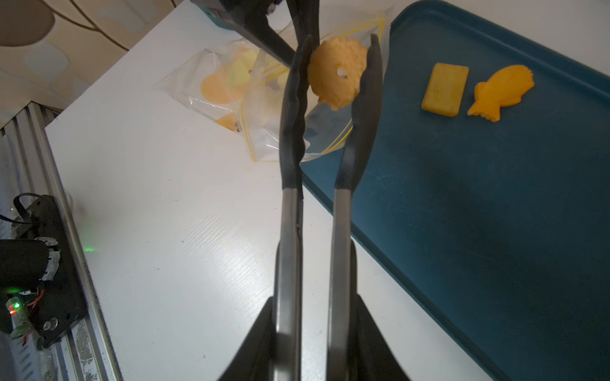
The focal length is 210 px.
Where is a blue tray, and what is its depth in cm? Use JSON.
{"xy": [481, 212], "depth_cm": 20.3}
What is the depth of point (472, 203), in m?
0.206
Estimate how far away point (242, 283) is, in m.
0.241
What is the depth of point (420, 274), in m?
0.203
